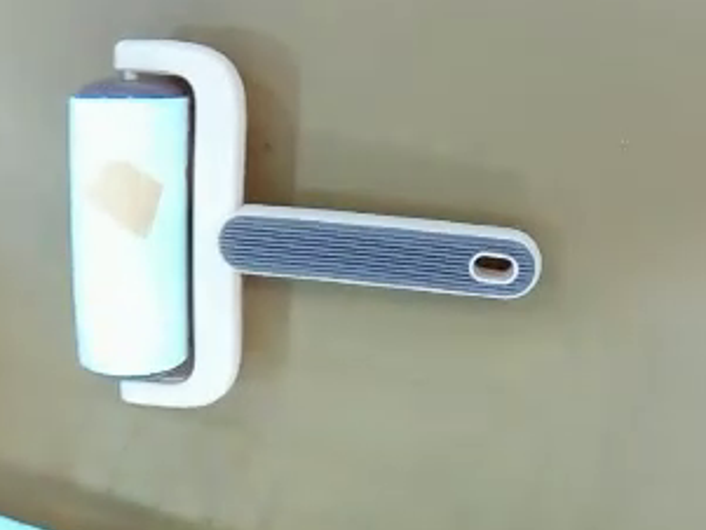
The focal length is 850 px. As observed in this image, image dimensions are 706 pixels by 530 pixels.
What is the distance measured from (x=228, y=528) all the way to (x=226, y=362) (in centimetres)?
10.2

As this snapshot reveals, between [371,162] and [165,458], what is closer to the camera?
[371,162]

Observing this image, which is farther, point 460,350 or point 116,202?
point 460,350

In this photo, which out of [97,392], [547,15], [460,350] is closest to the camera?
[547,15]

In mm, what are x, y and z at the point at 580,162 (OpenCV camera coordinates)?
(83, -39, 302)

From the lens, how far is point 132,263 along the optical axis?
306 millimetres

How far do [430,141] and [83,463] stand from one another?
0.229 m

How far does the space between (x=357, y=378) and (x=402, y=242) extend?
0.246ft

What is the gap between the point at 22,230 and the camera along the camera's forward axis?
0.359 metres

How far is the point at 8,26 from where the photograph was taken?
329mm

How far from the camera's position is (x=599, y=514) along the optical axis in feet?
1.113

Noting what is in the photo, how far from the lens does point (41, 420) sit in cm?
39.0

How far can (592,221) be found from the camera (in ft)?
1.008

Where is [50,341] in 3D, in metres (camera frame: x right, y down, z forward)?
(-0.140, 0.032, 0.374)

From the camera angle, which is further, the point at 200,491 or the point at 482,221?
the point at 200,491

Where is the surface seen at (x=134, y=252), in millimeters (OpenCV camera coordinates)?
(-80, -6, 304)

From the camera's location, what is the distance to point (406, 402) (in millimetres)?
344

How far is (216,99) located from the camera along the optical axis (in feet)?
0.975

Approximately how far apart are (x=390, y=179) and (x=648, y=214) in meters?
0.097

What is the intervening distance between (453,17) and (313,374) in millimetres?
153

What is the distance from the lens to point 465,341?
0.330m

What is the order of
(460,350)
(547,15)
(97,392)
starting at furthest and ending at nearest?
(97,392), (460,350), (547,15)

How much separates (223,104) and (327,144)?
4.3cm
